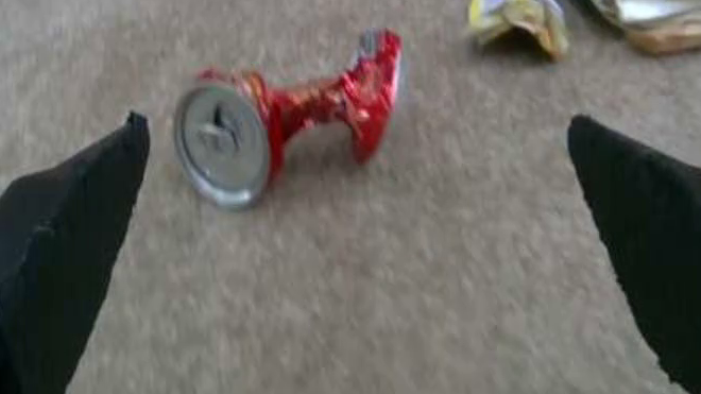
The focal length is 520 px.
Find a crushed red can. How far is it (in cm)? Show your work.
Location: (235, 123)
Edges: (176, 150), (398, 96)
Size in the image = √((398 − 176)² + (150 − 96)²) = 228 px
Actual size ≈ 12.0 cm
Distance = focal length × actual size ÷ size in the image = 520 × 12.0 ÷ 228 = 27.4 cm
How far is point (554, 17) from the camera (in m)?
0.34
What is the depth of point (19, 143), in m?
0.32
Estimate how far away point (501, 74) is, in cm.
34.5
